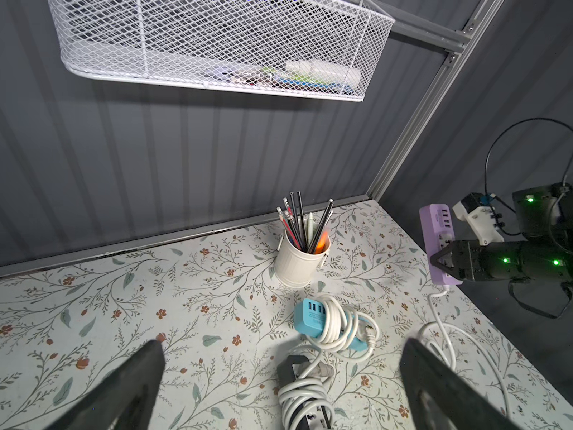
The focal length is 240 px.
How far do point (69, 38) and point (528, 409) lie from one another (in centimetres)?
88.0

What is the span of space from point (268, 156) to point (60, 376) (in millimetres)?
494

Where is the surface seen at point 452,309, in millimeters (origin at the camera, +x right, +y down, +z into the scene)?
(411, 220, 609)

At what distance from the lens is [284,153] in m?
0.57

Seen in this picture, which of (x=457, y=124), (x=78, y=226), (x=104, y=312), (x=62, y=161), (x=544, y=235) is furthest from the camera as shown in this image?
(x=457, y=124)

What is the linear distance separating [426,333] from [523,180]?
389mm

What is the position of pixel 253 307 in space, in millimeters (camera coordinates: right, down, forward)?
(-67, 173, 477)

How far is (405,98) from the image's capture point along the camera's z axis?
2.131 ft

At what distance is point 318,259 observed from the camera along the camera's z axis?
0.48 meters

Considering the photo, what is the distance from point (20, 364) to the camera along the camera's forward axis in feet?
1.09

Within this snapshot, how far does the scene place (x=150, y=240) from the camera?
0.52 m

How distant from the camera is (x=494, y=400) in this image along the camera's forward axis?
481 mm

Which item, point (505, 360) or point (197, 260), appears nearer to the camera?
point (197, 260)

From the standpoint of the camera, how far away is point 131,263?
0.47 meters

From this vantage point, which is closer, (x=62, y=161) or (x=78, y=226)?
(x=62, y=161)

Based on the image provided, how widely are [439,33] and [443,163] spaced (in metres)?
0.30

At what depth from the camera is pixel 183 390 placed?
1.186ft

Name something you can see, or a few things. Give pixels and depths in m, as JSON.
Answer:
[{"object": "purple power strip", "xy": [438, 230], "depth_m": 0.508}, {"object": "blue power strip", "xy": [313, 316], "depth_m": 0.430}, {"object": "black power strip", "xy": [304, 394], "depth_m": 0.341}]
